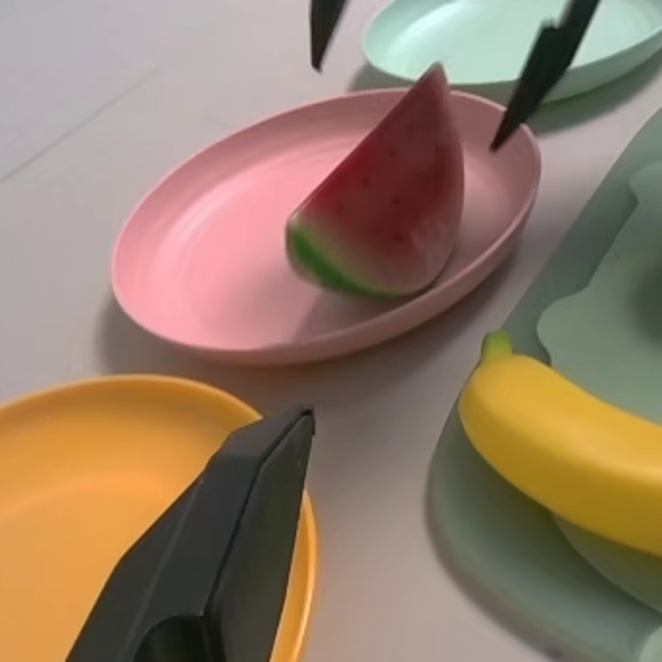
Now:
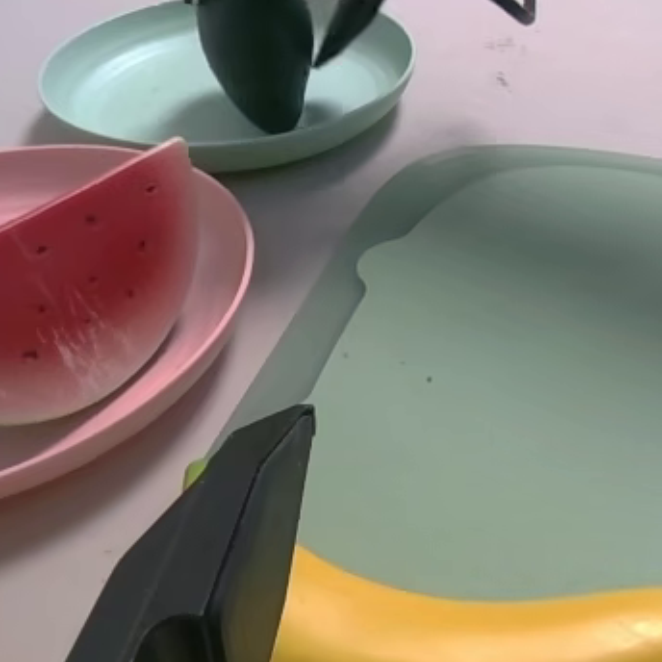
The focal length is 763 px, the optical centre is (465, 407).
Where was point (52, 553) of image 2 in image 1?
[376, 401]
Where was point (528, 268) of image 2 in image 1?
out of view
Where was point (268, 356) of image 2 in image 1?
[548, 259]
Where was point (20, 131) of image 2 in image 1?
[347, 81]
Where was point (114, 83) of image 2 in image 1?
[418, 37]
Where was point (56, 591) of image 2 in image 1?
[379, 428]
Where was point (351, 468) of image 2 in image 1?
[620, 350]
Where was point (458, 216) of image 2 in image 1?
out of view
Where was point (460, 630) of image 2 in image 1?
out of view
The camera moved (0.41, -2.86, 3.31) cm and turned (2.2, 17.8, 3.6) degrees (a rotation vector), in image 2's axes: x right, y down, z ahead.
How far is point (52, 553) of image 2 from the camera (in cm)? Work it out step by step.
In image 1: (376, 401)
Lens distortion: small
Corrected for the turn = (376, 401) rotated by (-2.2, -17.8, -3.6) degrees = (119, 445)
Shift in y = 445 - 553 = -108 px
Pixels from centre = 445 - 407 = 38 px
Depth = (focal length · move down - pixels from centre · move ahead) / shift = (763 · (-2.86) - 38 · 3.31) / (-108) = (-2182.18 - 125.78) / (-108) = -2307.96 / (-108) = 21.4 cm
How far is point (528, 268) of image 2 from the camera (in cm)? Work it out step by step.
In image 1: out of view, so can't triangulate
Depth ≈ 29.8 cm
